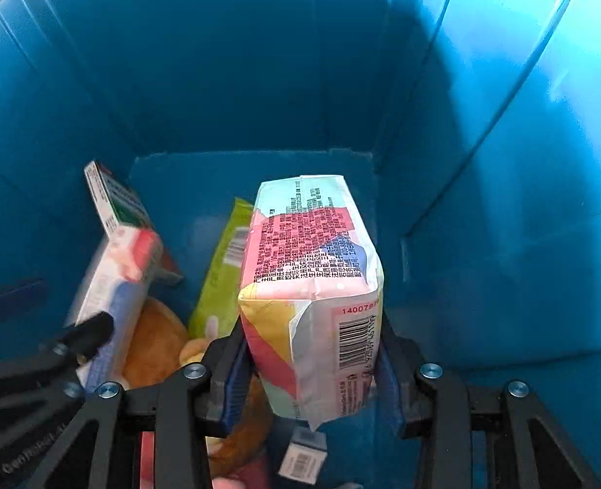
closest between the surface at x=297, y=359 and the surface at x=242, y=119 = surface at x=297, y=359
d(the surface at x=331, y=378, the surface at x=319, y=344) (mm) = 19
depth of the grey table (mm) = not in frame
